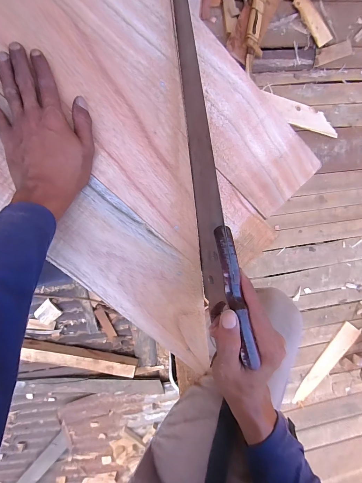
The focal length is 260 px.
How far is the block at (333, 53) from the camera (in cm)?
116.2
